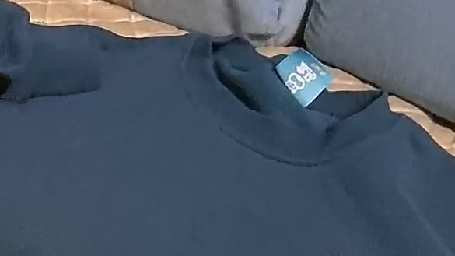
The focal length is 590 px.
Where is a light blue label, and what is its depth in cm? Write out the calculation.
Position in the image: (304, 76)
Endpoints: (284, 57), (320, 93)
Span in pixels = sqrt((320 - 284)^2 + (93 - 57)^2) = 51 px
Actual span: about 3.9 cm
Distance = focal length * actual span / span in pixels = 590 * 3.9 / 51 = 45.1 cm
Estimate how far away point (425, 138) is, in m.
0.42
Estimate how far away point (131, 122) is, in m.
0.38
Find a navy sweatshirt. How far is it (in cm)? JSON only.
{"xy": [148, 202], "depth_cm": 33.2}
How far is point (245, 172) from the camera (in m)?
0.38
